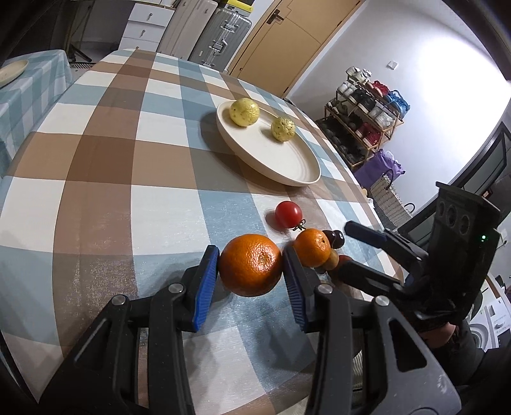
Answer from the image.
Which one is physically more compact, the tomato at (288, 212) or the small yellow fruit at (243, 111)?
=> tomato
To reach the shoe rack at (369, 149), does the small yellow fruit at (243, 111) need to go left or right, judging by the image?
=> right
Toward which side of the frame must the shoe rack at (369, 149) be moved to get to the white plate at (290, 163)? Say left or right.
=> left
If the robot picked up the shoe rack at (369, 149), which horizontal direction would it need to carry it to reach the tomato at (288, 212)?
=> left
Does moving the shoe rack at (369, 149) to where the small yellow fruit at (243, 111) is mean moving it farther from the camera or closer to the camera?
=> closer
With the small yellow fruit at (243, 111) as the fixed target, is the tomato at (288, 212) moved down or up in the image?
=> up
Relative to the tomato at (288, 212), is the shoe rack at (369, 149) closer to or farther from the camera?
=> farther
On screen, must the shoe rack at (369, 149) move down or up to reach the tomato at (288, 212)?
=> down
